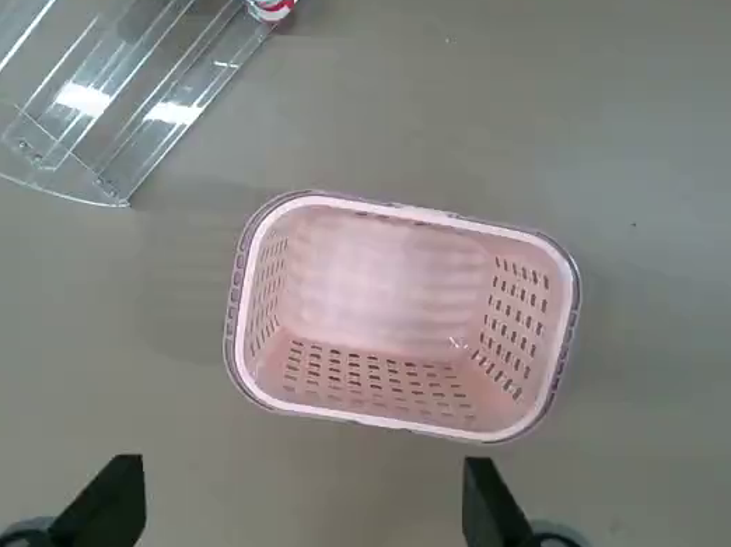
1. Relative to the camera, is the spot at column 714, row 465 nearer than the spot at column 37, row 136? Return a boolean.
false
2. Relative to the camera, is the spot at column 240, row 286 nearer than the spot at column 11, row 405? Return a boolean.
true
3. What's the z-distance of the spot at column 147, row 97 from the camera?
58.8cm
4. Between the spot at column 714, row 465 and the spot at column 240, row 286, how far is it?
65.8cm
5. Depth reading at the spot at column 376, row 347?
65.0cm
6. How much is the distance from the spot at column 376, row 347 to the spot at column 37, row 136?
45.2cm
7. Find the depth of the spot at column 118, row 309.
62.6cm
